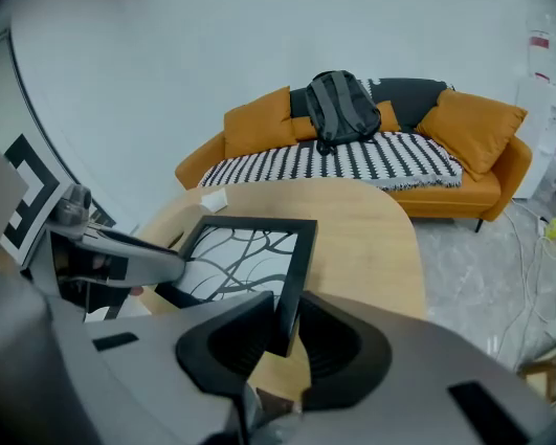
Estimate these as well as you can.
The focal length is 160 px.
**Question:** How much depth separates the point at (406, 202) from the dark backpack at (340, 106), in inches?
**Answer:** 6.8

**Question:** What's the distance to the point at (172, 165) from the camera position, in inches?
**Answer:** 52.3

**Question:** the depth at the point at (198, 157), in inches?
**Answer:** 34.3

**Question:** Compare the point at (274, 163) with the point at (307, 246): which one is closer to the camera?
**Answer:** point at (307, 246)

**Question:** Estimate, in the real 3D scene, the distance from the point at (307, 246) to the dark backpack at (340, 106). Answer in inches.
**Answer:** 33.1

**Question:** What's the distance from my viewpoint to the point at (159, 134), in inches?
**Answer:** 45.0

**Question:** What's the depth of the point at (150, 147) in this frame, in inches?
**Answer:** 43.4

